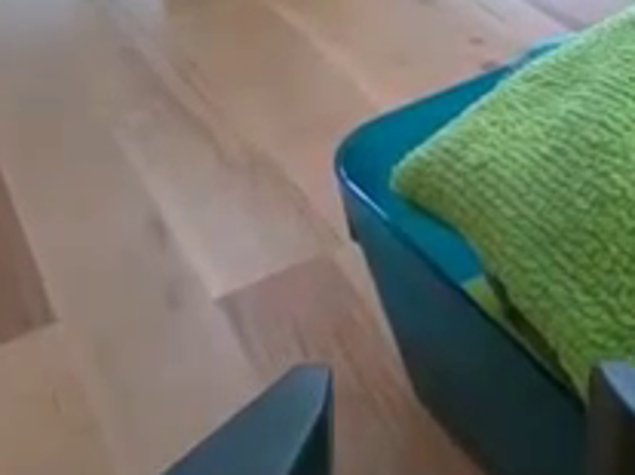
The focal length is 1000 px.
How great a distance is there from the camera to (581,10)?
16.43 inches

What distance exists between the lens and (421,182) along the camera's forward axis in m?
0.20

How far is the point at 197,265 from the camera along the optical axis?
1.051 feet

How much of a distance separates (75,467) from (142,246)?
0.09 m

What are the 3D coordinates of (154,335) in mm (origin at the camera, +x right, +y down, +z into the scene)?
(-48, 29, 297)

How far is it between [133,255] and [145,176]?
0.05 metres

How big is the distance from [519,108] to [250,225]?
6.07 inches

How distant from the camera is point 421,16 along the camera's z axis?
1.424 feet

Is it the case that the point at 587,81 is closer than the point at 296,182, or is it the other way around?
the point at 587,81

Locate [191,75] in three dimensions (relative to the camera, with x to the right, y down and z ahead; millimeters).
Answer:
(-52, -69, 422)

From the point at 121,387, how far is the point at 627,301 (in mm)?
175

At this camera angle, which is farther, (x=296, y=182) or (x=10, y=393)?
(x=296, y=182)

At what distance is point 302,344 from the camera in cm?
28.3

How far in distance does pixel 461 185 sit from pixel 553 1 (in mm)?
268

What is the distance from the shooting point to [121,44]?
1.496 feet

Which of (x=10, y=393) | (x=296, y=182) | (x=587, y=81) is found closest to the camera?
(x=587, y=81)

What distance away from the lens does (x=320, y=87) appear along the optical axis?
39.9 cm

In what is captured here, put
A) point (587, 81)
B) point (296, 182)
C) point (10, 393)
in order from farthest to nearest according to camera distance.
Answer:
point (296, 182) → point (10, 393) → point (587, 81)

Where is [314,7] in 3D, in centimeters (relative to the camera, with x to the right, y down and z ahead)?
(-0.1, -10.5, 45.6)

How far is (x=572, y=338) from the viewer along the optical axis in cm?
14.8

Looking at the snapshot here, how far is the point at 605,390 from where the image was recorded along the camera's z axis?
0.321 feet

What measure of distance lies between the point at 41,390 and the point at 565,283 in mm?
180

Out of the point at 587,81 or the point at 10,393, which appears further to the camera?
the point at 10,393
